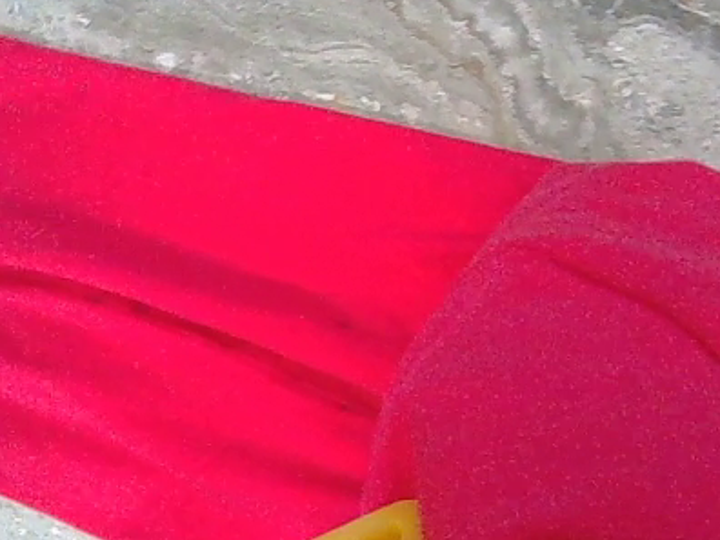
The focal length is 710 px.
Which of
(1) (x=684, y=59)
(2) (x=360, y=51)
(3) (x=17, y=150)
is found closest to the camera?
(1) (x=684, y=59)

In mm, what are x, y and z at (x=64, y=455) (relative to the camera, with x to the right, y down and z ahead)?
(-134, 85, 342)

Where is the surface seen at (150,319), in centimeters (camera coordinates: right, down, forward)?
(-9.3, 2.2, 33.1)

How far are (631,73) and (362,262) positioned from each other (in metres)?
0.136

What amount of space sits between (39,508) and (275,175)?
0.629 feet

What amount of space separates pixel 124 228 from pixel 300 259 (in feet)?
0.292

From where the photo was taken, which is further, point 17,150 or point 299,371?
point 17,150

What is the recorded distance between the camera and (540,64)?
293mm

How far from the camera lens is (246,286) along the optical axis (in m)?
0.316

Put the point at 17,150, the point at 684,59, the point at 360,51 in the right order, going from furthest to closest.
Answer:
the point at 17,150 > the point at 360,51 > the point at 684,59

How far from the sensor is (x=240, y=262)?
0.318m

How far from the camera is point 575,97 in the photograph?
0.288 m

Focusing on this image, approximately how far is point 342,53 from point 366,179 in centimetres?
6.2

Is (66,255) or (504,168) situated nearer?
(504,168)

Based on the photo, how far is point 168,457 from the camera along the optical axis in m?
0.322

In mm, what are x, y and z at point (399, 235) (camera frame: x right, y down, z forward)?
(17, -14, 297)

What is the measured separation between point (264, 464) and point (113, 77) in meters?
0.198

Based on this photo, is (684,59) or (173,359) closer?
(684,59)

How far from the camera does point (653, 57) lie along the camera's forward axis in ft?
0.914

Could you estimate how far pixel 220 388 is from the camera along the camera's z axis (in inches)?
12.42

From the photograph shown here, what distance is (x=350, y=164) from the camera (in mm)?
309

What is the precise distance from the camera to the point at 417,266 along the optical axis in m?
0.292

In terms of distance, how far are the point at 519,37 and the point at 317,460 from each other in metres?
0.198
